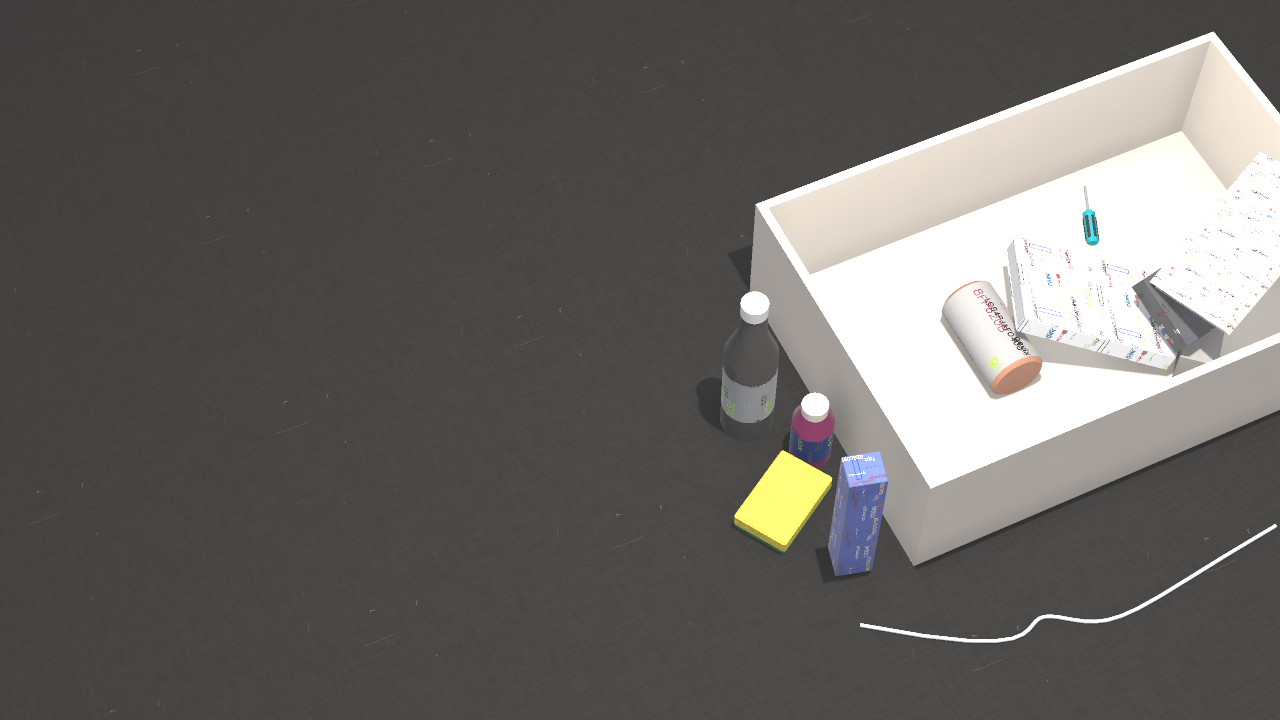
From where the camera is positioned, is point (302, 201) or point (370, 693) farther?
point (302, 201)

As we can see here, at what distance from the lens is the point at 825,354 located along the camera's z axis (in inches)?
93.71

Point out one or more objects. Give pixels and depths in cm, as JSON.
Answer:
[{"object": "bottle", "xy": [812, 430], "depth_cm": 236.6}]

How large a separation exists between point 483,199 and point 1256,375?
3.036 ft

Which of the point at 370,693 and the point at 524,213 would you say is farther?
the point at 524,213

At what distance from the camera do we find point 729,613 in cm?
233.1

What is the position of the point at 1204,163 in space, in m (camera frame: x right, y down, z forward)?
(0.689, -0.240, 2.658)

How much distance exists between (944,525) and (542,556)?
1.428 ft

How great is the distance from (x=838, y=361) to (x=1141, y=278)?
421 mm

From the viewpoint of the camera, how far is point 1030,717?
2265mm

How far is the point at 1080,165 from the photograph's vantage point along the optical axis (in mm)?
2644

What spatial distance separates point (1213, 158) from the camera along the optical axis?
2638 mm

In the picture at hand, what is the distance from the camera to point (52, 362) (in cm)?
250.9

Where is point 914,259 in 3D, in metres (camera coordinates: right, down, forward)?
(0.326, -0.119, 2.581)

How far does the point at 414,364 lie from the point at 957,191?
66.9cm

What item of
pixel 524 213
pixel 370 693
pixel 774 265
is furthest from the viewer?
pixel 524 213

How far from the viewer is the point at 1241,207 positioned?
7.819ft

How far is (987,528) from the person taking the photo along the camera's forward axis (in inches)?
93.26
